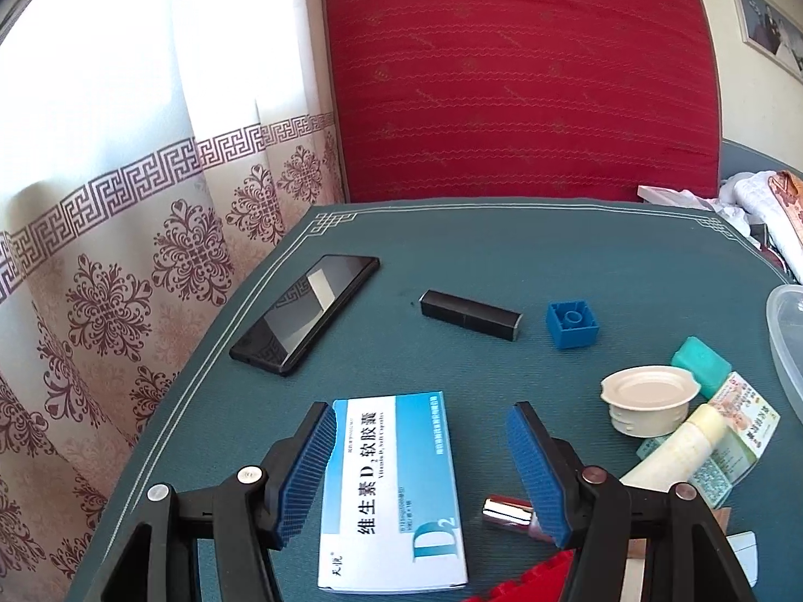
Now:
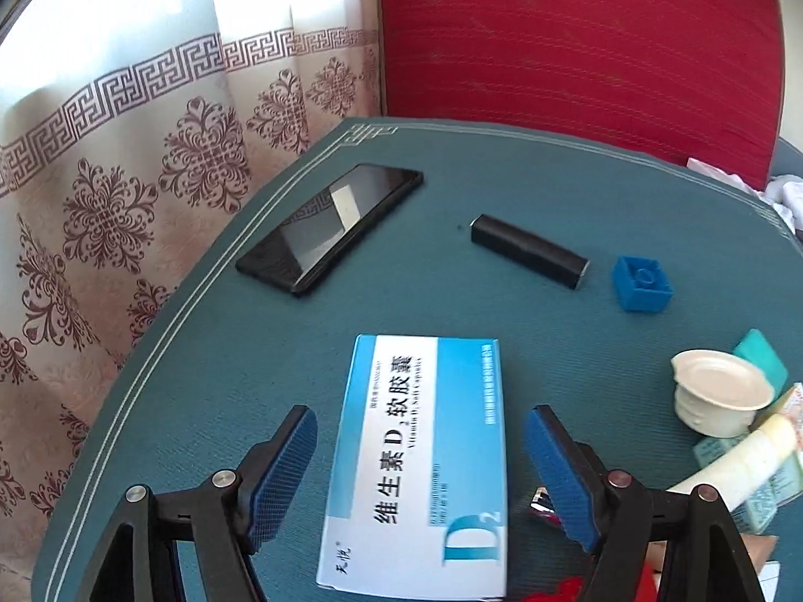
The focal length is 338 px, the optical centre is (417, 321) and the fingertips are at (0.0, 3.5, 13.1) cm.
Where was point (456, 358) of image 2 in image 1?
[410, 409]
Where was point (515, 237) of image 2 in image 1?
[457, 305]
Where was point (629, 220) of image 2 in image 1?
[565, 268]
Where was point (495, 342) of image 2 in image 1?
[440, 393]
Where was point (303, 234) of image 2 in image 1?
[285, 320]
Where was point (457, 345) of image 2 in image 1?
[411, 399]
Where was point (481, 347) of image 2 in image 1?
[429, 398]
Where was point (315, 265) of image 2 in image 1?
[298, 346]
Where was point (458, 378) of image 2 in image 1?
[413, 423]
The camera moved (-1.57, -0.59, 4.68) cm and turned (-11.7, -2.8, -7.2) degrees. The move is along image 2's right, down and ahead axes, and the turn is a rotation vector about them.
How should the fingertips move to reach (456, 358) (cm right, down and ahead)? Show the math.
Same point in image 1: (410, 409)
Lens distortion: small
With the camera's turn undone = (410, 409) rotated by (11.7, 2.8, 7.2) degrees = (420, 338)
Shift in x = 420 - 456 = -36 px
Pixels from centre = 420 - 417 = 3 px
Depth = (focal length * move right - pixels from centre * move ahead) / shift = (338 * (-1.57) - 3 * 4.68) / (-36) = (-530.66 - 14.04) / (-36) = -544.7 / (-36) = 15.1 cm
Right of the camera = (x - centre x) * depth / focal length = (456 - 417) * 15.1 / 338 = 1.7 cm
Down from the camera = (y - centre y) * depth / focal length = (358 - 321) * 15.1 / 338 = 1.7 cm
Offset = (right, down, depth) - fingertips = (1.7, 1.7, 15.1) - (0.0, 3.5, 13.1) = (1.7, -1.8, 2.0) cm
Would the fingertips close on that exact spot? no
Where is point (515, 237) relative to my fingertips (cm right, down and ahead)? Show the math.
Same point in image 1: (457, 305)
Lens distortion: too large to triangulate
Estimated depth: about 20.6 cm
Right of the camera: about 6.3 cm
Down from the camera: about -5.4 cm
Offset = (right, down, depth) - fingertips = (6.3, -5.4, 20.6) - (0.0, 3.5, 13.1) = (6.3, -8.9, 7.5) cm
Would the fingertips close on that exact spot? no
